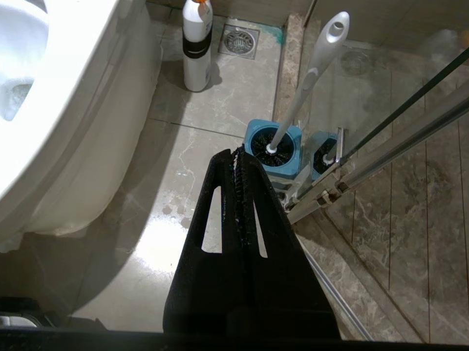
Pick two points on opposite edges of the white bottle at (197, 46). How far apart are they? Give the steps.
Physical size ~ 5.8 cm
Opposite edges: (182, 46), (210, 46)
Size in pixels = 210 - 182 = 28 px
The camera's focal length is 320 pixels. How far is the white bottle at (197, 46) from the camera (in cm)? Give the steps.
Distance = focal length * physical size / size in pixels = 320 * 5.8 / 28 = 66.3 cm
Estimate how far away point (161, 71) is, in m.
0.817
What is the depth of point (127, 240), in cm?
68.0
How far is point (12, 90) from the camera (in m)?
0.554
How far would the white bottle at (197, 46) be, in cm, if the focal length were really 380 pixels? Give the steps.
Distance = focal length * physical size / size in pixels = 380 * 5.8 / 28 = 78.7 cm
